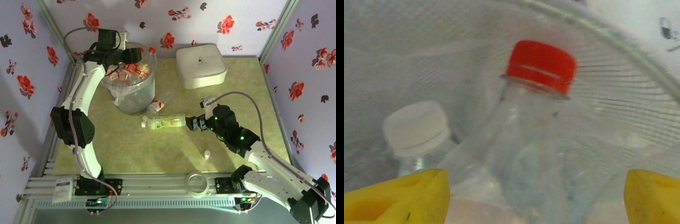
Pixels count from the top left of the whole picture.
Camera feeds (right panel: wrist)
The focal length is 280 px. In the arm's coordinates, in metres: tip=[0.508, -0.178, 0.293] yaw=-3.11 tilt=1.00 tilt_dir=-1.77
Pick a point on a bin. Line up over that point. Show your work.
Bin: pixel (640, 85)
Going straight down, the gripper lands at: (468, 193)
Offset right in the picture ≈ 0.046 m
Offset up in the picture ≈ 0.036 m
Picture right, in the arm's axes = (cos(yaw), sin(yaw)) = (cos(-3.11), sin(-3.11)) = (-1.000, -0.032)
Picture up, in the arm's axes = (-sin(yaw), cos(yaw)) = (0.032, -1.000)
Move = offset right * picture right + offset up * picture up = 0.046 * (-1.000, -0.032) + 0.036 * (0.032, -1.000) = (-0.045, -0.037) m
Target = tip + move = (0.508, -0.178) + (-0.045, -0.037) = (0.463, -0.215) m
Length of the move = sqrt((-0.045)^2 + (-0.037)^2) = 0.058 m
Lined up before the move (within 0.02 m)? 0.058 >= 0.02, so no
